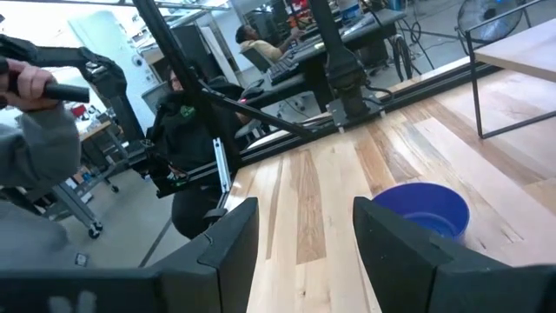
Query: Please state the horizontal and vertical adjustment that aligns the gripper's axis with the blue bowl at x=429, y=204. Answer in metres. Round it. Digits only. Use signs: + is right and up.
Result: (0.18, -0.13)
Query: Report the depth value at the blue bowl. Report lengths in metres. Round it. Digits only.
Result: 0.36
